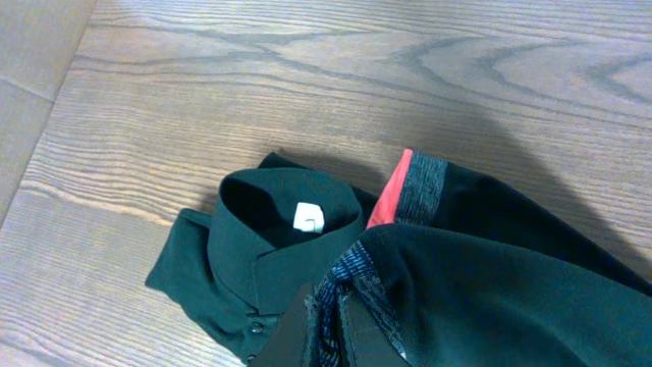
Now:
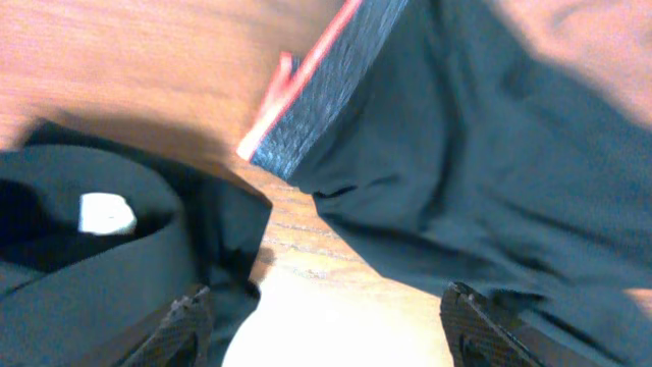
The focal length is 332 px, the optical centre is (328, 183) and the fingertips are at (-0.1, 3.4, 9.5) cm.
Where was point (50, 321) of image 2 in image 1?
[277, 281]
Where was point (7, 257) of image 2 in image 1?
[258, 235]
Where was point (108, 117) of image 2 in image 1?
[308, 154]
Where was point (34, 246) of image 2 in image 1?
[268, 232]
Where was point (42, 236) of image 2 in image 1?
[274, 226]
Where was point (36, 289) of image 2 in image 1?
[271, 257]
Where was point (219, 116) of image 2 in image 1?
[385, 157]
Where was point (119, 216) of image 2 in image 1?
[317, 219]
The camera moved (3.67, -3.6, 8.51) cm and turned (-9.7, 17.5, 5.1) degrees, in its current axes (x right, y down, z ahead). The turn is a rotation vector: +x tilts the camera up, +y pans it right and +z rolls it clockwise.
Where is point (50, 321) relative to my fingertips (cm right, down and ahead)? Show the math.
In image 1: (277, 281)
Lens distortion: small
Corrected for the turn = (277, 281) rotated by (9.7, -17.5, -5.1) degrees = (176, 237)
Disparity in x = 176 - 50 = 126 px
Pixels from centre = 176 - 328 = -152 px
Depth = (focal length * move right - pixels from centre * move ahead) / disparity = (332 * 3.67 - (-152) * 8.51) / 126 = (1218.44 - (-1293.52)) / 126 = 2511.96 / 126 = 19.9 cm
Right of the camera ~ -16.9 cm
Down from the camera ~ 8.4 cm
Offset = (right, down, depth) - fingertips = (-16.9, 8.4, 19.9) - (-0.1, 3.4, 9.5) = (-16.8, 5.0, 10.4) cm
Would the fingertips close on that exact spot? no
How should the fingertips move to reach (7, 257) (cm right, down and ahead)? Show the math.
In image 1: (258, 235)
Lens distortion: small
Corrected for the turn = (258, 235) rotated by (9.7, -17.5, -5.1) degrees = (146, 192)
Disparity in x = 146 - 7 = 139 px
Pixels from centre = 146 - 328 = -182 px
Depth = (focal length * move right - pixels from centre * move ahead) / disparity = (332 * 3.67 - (-182) * 8.51) / 139 = (1218.44 - (-1548.82)) / 139 = 2767.26 / 139 = 19.9 cm
Right of the camera ~ -19.5 cm
Down from the camera ~ 4.5 cm
Offset = (right, down, depth) - fingertips = (-19.5, 4.5, 19.9) - (-0.1, 3.4, 9.5) = (-19.4, 1.1, 10.4) cm
Would the fingertips close on that exact spot? no
